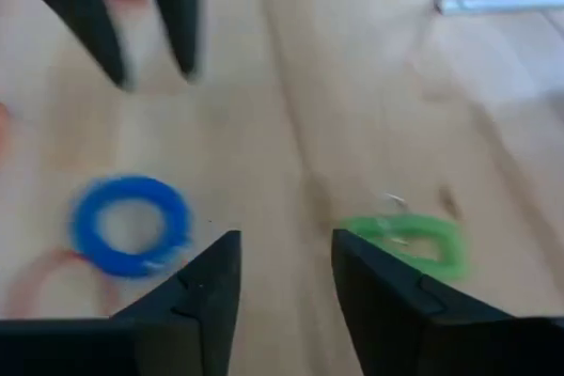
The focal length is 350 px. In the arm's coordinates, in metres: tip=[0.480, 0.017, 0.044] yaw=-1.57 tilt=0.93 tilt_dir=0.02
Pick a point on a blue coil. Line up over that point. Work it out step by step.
Blue coil: at (129, 223)
Where the gripper would land: (286, 295)
Gap right in the picture ≈ -0.073 m
Gap up in the picture ≈ 0.032 m
Picture right, in the arm's axes = (cos(yaw), sin(yaw)) = (cos(-1.57), sin(-1.57)) = (0.001, -1.000)
Picture up, in the arm's axes = (-sin(yaw), cos(yaw)) = (1.000, 0.001)
Move = gap right × picture right + gap up × picture up = -0.073 × (0.001, -1.000) + 0.032 × (1.000, 0.001) = (0.032, 0.073) m
Goal = tip + move = (0.480, 0.017) + (0.032, 0.073) = (0.512, 0.090) m
Length of the move = √(0.032² + 0.073²) = 0.080 m
Lined up to begin with (within 0.02 m)? 0.080 ≥ 0.02, so no
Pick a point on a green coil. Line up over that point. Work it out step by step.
Green coil: at (407, 240)
Where the gripper would land: (286, 295)
Gap right in the picture ≈ 0.058 m
Gap up in the picture ≈ 0.026 m
Picture right, in the arm's axes = (cos(yaw), sin(yaw)) = (cos(-1.57), sin(-1.57)) = (0.001, -1.000)
Picture up, in the arm's axes = (-sin(yaw), cos(yaw)) = (1.000, 0.001)
Move = gap right × picture right + gap up × picture up = 0.058 × (0.001, -1.000) + 0.026 × (1.000, 0.001) = (0.026, -0.058) m
Goal = tip + move = (0.480, 0.017) + (0.026, -0.058) = (0.506, -0.041) m
Length of the move = √(0.026² + (-0.058)²) = 0.064 m
Lined up to begin with (within 0.02 m)? 0.064 ≥ 0.02, so no
